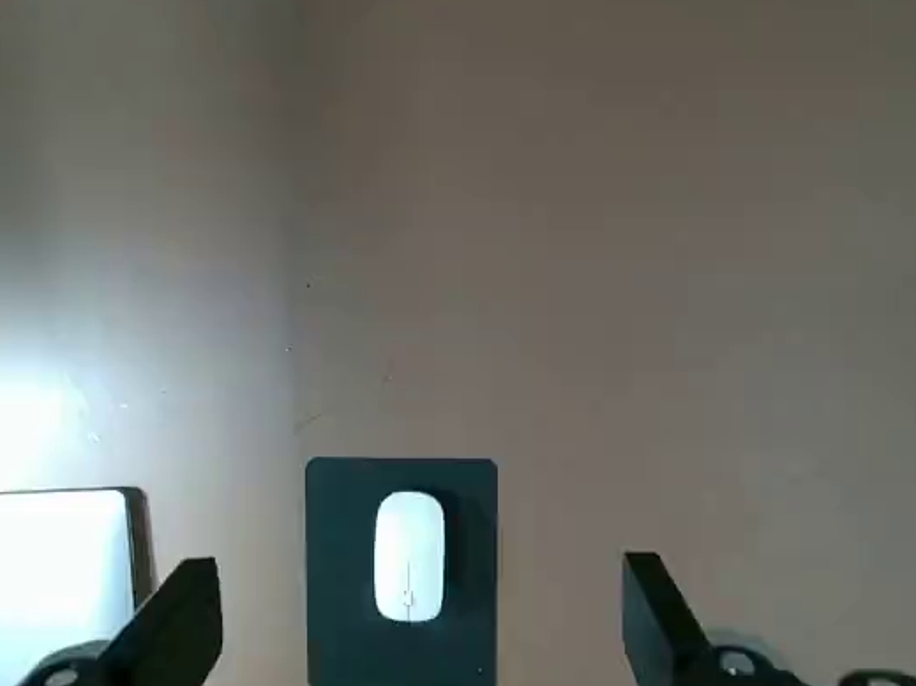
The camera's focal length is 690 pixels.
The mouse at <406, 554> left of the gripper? Yep.
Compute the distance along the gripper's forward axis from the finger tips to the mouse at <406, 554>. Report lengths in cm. 38.8 cm.
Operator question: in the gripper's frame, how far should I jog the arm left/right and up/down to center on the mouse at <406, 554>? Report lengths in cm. 4.1 cm left, 18.6 cm down.
